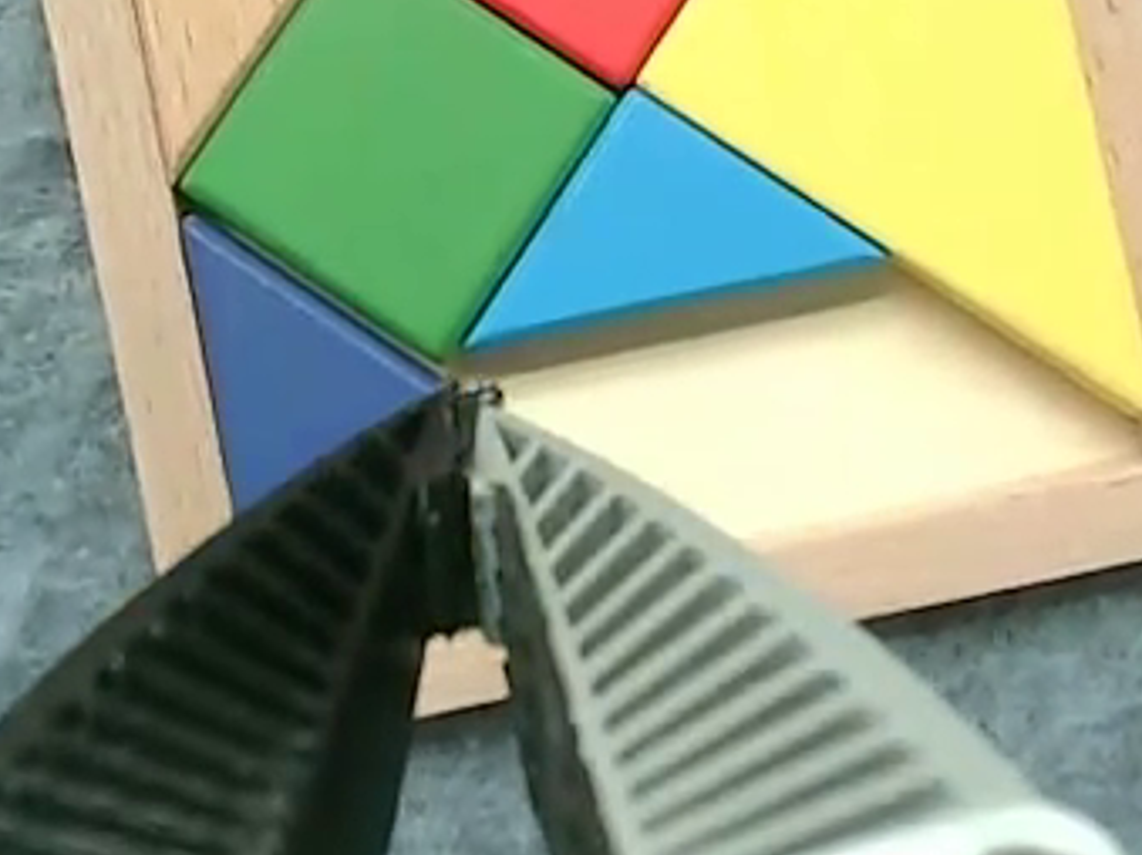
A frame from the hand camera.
How wide is the green square, for grasping purposes?
(A) 25 millimeters
(B) 35 millimeters
Answer: B
Depth estimate for the light blue triangle near (658, 227), please.
(A) 167 millimeters
(B) 270 millimeters
Answer: A
Report the point-to-point distance between the dark blue triangle near (288, 382) and the yellow triangle near (931, 11).
(A) 54 millimeters
(B) 125 millimeters
(C) 82 millimeters
(D) 191 millimeters
Answer: C
